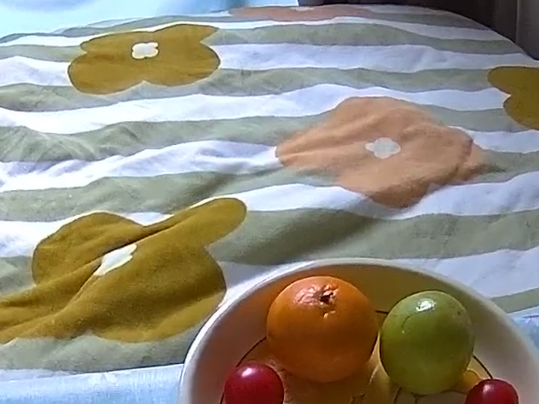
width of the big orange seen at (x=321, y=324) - 2 inches
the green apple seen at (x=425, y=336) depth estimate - 12 inches
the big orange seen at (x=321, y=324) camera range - 13 inches
